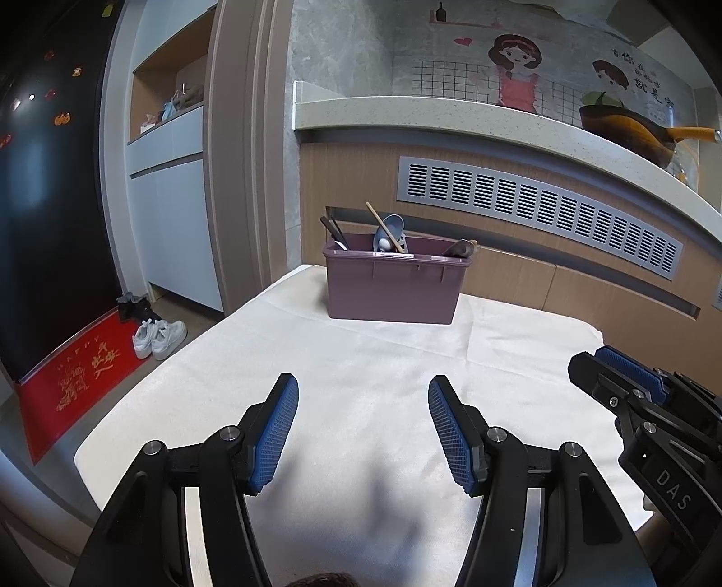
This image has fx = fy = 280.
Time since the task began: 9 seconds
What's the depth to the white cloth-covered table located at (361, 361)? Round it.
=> Approximately 32 cm.
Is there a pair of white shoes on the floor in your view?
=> Yes, on the left.
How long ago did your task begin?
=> The task began 9 seconds ago.
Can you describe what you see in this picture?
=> A purple bin of utensils sits on a white-covered table in a home, with black gripper jaws in the foreground, a pan on a ledge behind, and shoes by a red mat on the left.
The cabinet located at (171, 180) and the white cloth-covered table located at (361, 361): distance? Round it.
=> Approximately 112 cm.
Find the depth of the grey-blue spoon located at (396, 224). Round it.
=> Approximately 39 cm.
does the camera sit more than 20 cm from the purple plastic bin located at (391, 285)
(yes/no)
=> Yes.
